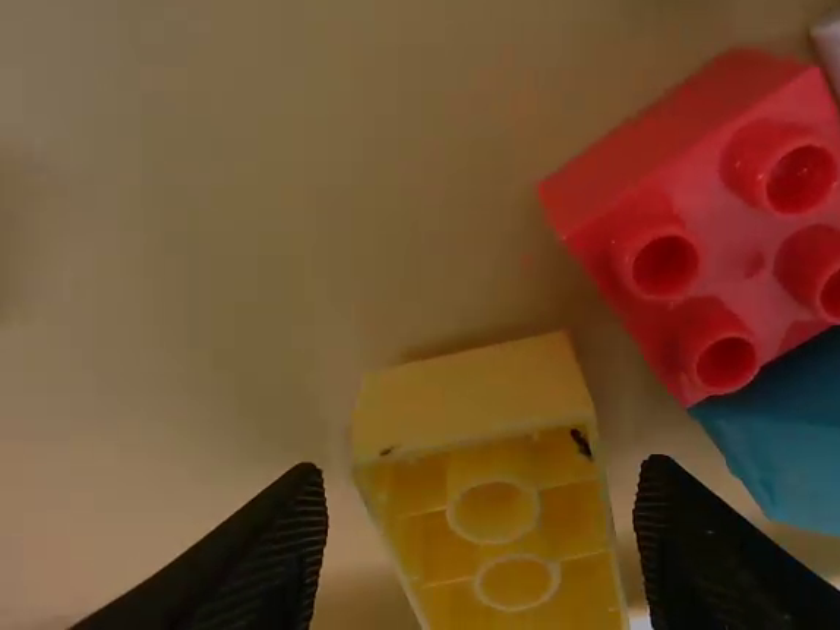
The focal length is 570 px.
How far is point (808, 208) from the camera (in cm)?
6.2
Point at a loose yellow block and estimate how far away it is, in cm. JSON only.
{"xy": [476, 402], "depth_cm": 8.1}
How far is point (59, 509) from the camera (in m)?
0.105
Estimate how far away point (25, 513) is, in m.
0.105
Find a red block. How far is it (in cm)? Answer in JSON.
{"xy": [747, 220], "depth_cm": 6.5}
